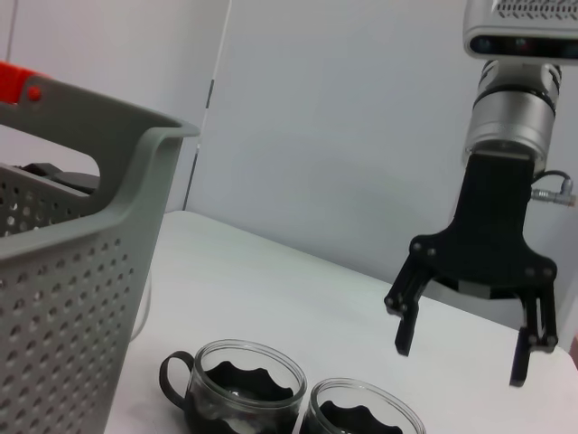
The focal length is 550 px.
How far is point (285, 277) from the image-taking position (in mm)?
703

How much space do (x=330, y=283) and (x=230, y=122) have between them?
0.298 m

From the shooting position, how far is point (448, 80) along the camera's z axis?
2.529 ft

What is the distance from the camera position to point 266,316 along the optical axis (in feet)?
1.873

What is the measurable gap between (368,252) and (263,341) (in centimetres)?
35.5

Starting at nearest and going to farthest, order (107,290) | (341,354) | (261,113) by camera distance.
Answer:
(107,290) < (341,354) < (261,113)

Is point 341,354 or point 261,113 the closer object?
point 341,354

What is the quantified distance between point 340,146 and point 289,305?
0.971ft

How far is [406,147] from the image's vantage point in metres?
0.797

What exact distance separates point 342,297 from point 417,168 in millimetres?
235

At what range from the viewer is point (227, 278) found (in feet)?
2.104

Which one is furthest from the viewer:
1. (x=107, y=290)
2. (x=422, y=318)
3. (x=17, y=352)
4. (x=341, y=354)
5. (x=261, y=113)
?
(x=261, y=113)

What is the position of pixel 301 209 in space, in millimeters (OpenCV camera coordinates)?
(28, -18, 843)

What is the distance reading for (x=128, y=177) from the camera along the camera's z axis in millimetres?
239

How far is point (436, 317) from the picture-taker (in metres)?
0.710

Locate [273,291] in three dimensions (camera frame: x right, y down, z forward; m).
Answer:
(-0.011, 0.082, 0.643)

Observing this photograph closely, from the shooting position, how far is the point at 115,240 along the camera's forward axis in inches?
9.63

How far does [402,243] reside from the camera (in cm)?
82.0

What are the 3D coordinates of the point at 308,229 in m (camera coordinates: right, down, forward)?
(0.039, 0.012, 0.846)

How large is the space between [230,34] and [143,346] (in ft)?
1.754

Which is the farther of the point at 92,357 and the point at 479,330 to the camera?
the point at 479,330

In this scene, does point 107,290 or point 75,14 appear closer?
point 107,290
